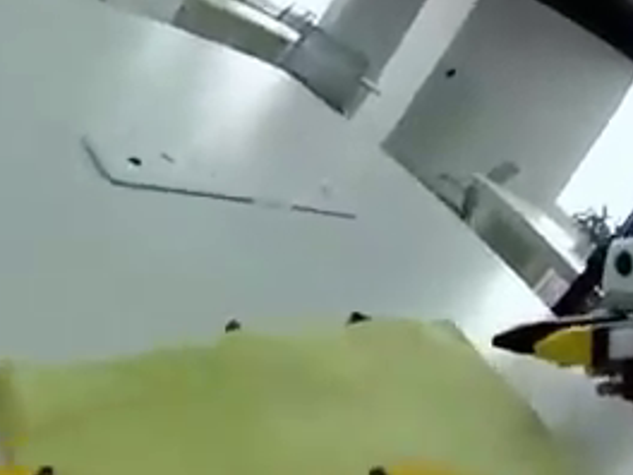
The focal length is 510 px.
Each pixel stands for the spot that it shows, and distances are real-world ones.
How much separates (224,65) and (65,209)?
2.112 ft

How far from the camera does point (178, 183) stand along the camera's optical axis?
0.34m

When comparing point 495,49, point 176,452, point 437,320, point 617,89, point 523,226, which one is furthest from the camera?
point 495,49

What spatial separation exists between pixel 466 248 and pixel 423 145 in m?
4.80

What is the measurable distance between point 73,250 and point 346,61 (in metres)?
2.89

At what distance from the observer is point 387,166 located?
901mm

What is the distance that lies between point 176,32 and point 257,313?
777mm

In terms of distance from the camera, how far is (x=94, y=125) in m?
0.35

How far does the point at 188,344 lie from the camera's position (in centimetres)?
21.7

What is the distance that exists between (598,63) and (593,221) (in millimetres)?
1861

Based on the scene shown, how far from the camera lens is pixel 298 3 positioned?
18.664ft

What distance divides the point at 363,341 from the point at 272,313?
0.06 m

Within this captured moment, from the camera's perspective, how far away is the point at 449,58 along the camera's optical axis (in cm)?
518.7

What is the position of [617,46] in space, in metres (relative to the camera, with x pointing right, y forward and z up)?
(3.161, 4.204, 1.895)

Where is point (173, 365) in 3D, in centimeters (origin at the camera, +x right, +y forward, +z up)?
(-5.7, 19.7, -5.3)

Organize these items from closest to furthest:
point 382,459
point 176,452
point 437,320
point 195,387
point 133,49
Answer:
point 176,452 < point 195,387 < point 382,459 < point 437,320 < point 133,49

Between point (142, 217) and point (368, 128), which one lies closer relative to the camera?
point (142, 217)

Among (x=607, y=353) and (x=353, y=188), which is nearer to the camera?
(x=607, y=353)

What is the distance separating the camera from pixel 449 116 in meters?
5.20

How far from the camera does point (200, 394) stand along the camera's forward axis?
191 millimetres

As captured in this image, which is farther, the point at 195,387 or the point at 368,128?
the point at 368,128

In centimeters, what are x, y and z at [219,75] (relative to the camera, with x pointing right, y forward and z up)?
(-14.2, 73.8, 25.0)

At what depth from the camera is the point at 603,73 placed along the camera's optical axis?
169.84 inches
